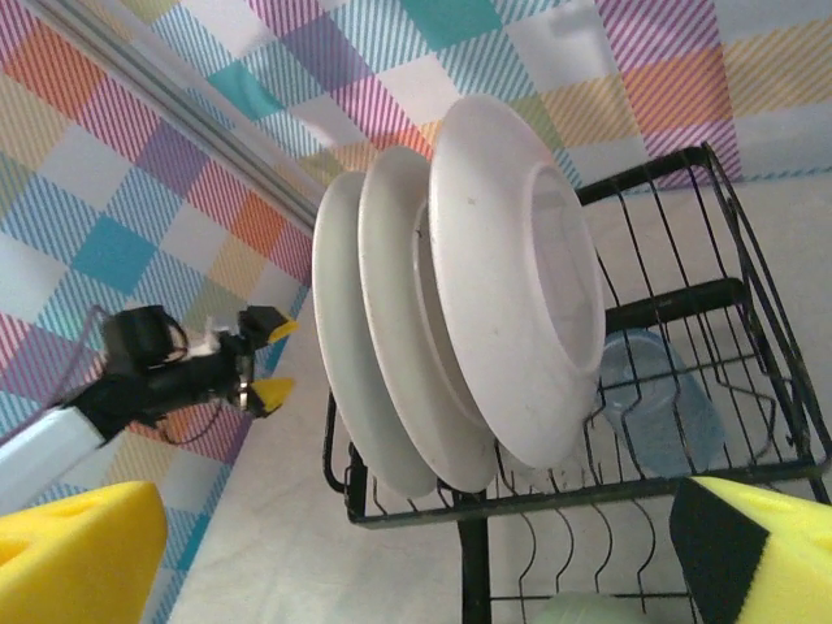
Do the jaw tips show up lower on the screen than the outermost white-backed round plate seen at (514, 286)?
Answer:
Yes
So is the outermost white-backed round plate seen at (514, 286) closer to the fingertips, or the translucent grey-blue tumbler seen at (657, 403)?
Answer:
The outermost white-backed round plate
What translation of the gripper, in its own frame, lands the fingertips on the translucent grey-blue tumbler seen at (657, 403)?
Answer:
Right: 16.5 cm, then down: 13.5 cm, then forward: 21.6 cm
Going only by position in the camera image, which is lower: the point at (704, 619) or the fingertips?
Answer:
The point at (704, 619)
